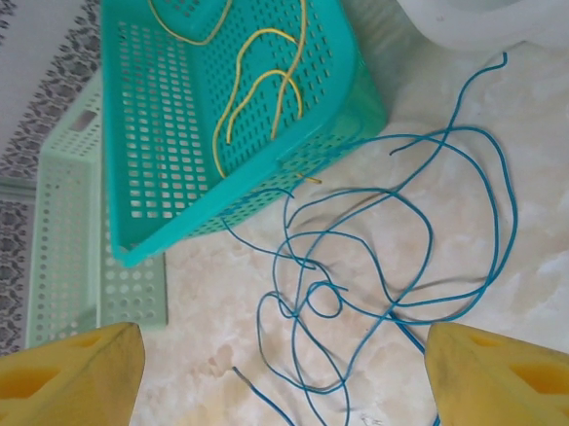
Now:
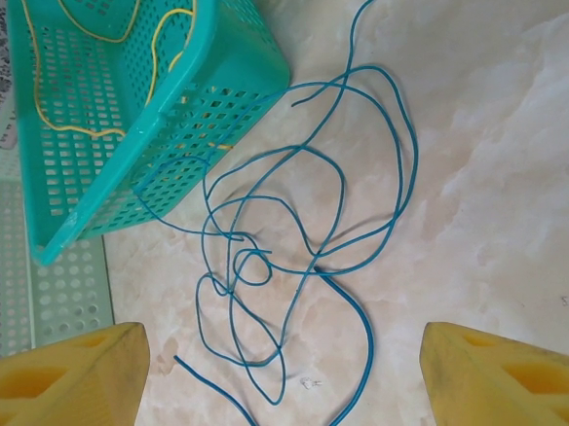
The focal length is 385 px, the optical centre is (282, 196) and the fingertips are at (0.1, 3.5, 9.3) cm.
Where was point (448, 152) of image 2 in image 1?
[551, 232]
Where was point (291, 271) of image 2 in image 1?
[364, 312]
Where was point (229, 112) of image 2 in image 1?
[325, 151]
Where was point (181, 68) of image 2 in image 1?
[308, 123]
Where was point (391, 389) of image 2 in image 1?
out of view
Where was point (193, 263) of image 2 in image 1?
[258, 278]
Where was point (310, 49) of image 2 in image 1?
[410, 95]
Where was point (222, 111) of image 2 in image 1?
[320, 151]
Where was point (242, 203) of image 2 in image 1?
[320, 236]
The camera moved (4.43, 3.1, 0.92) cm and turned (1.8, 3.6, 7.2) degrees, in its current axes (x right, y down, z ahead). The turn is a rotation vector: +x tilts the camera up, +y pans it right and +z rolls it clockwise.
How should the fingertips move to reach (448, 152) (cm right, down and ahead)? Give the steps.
Same point in image 1: (551, 232)
Lens distortion: small
Without the rotation = (551, 232) rotated by (-1.8, -3.6, -7.2) degrees = (520, 211)
Disparity in x = 520 - 448 = 72 px
Pixels from centre = 520 - 282 = 238 px
Depth = (focal length · move right - pixels from centre · move ahead) / disparity = (385 · 4.43 - 238 · 0.92) / 72 = (1705.55 - 218.96) / 72 = 1486.59 / 72 = 20.6 cm
Right of the camera = (x - centre x) · depth / focal length = (448 - 282) · 20.6 / 385 = 8.9 cm
Down from the camera = (y - centre y) · depth / focal length = (152 - 196) · 20.6 / 385 = -2.4 cm
Offset = (right, down, depth) - fingertips = (8.9, -2.4, 20.6) - (0.1, 3.5, 9.3) = (8.8, -5.9, 11.3) cm
Would closing now pinch that exact spot? no
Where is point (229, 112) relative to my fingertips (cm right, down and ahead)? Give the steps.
Same point in image 1: (325, 151)
Lens distortion: small
Without the rotation = (325, 151) rotated by (-1.8, -3.6, -7.2) degrees = (295, 160)
Disparity in x = 295 - 229 = 66 px
Pixels from centre = 295 - 282 = 13 px
Depth = (focal length · move right - pixels from centre · move ahead) / disparity = (385 · 4.43 - 13 · 0.92) / 66 = (1705.55 - 11.96) / 66 = 1693.59 / 66 = 25.7 cm
Right of the camera = (x - centre x) · depth / focal length = (229 - 282) · 25.7 / 385 = -3.5 cm
Down from the camera = (y - centre y) · depth / focal length = (112 - 196) · 25.7 / 385 = -5.6 cm
Offset = (right, down, depth) - fingertips = (-3.5, -5.6, 25.7) - (0.1, 3.5, 9.3) = (-3.6, -9.1, 16.4) cm
Would closing now pinch that exact spot? no
